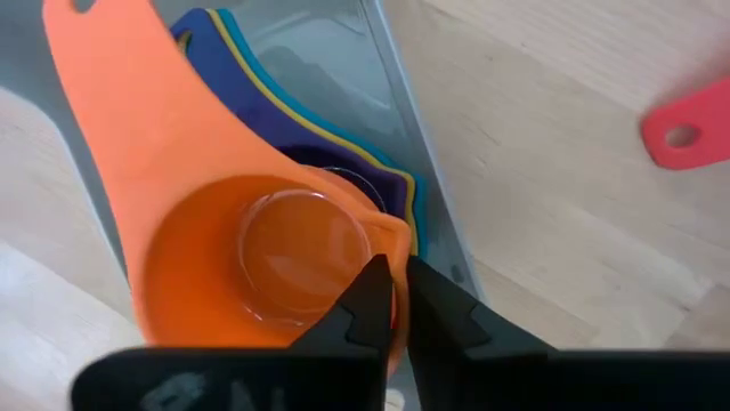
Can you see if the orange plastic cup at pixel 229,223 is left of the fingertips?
yes
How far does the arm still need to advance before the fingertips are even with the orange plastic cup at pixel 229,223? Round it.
2 cm
